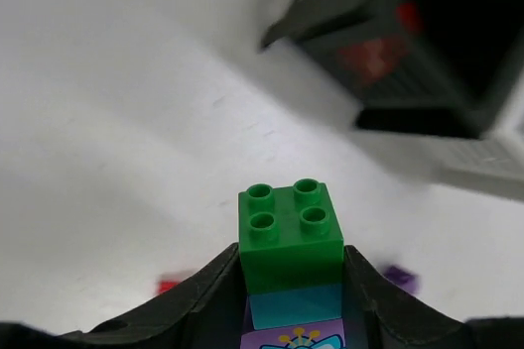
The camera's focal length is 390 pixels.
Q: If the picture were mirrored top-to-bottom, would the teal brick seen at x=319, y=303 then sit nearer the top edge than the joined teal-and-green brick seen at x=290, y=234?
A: Yes.
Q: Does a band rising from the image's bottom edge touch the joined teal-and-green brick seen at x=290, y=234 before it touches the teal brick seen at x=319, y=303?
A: No.
